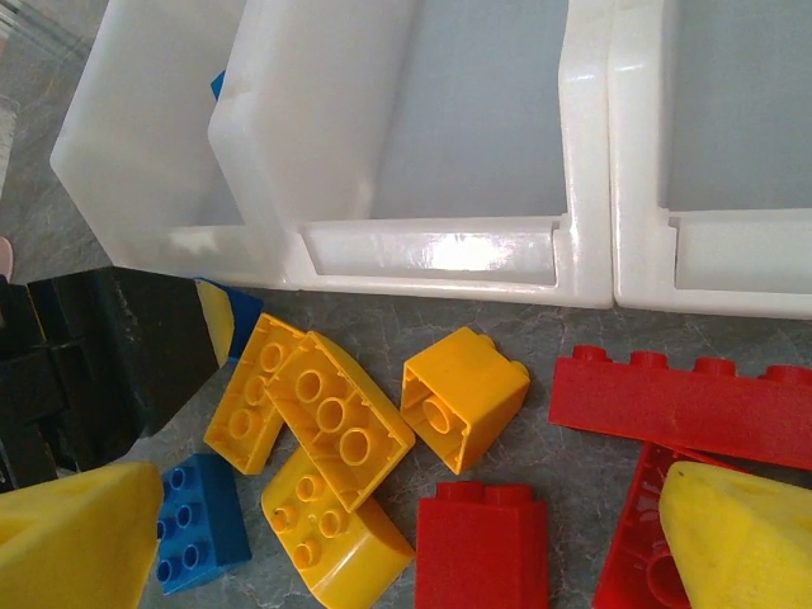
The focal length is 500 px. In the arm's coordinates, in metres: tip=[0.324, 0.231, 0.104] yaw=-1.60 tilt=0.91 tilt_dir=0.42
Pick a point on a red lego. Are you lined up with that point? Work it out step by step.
Red lego: at (480, 533)
Where the gripper would land if lowered straight down: (526, 482)
Gap right in the picture ≈ -0.010 m
Gap up in the picture ≈ -0.013 m
Picture right, in the arm's axes = (cos(yaw), sin(yaw)) = (cos(-1.60), sin(-1.60)) = (-0.029, -1.000)
Picture up, in the arm's axes = (-sin(yaw), cos(yaw)) = (1.000, -0.029)
Move = gap right * picture right + gap up * picture up = -0.010 * (-0.029, -1.000) + (-0.013) * (1.000, -0.029) = (-0.013, 0.010) m
Goal = tip + move = (0.324, 0.231) + (-0.013, 0.010) = (0.311, 0.241) m
Distance to move = sqrt((-0.013)^2 + 0.010^2) = 0.016 m
Lined up (within 0.02 m)? 0.016 < 0.02, so yes
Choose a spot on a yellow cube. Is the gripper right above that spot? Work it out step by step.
Yellow cube: at (463, 392)
Where the gripper would land if lowered straight down: (526, 482)
Gap right in the picture ≈ -0.015 m
Gap up in the picture ≈ 0.028 m
Picture right, in the arm's axes = (cos(yaw), sin(yaw)) = (cos(-1.60), sin(-1.60)) = (-0.029, -1.000)
Picture up, in the arm's axes = (-sin(yaw), cos(yaw)) = (1.000, -0.029)
Move = gap right * picture right + gap up * picture up = -0.015 * (-0.029, -1.000) + 0.028 * (1.000, -0.029) = (0.028, 0.014) m
Goal = tip + move = (0.324, 0.231) + (0.028, 0.014) = (0.352, 0.245) m
Distance to move = sqrt(0.028^2 + 0.014^2) = 0.031 m
Lined up (within 0.02 m)? 0.031 >= 0.02, so no
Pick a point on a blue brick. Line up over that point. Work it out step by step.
Blue brick: at (201, 527)
Where the gripper would land if lowered straight down: (526, 482)
Gap right in the picture ≈ -0.136 m
Gap up in the picture ≈ -0.018 m
Picture right, in the arm's axes = (cos(yaw), sin(yaw)) = (cos(-1.60), sin(-1.60)) = (-0.029, -1.000)
Picture up, in the arm's axes = (-sin(yaw), cos(yaw)) = (1.000, -0.029)
Move = gap right * picture right + gap up * picture up = -0.136 * (-0.029, -1.000) + (-0.018) * (1.000, -0.029) = (-0.014, 0.137) m
Goal = tip + move = (0.324, 0.231) + (-0.014, 0.137) = (0.310, 0.368) m
Distance to move = sqrt((-0.014)^2 + 0.137^2) = 0.138 m
Already lined up (within 0.02 m)? 0.138 >= 0.02, so no
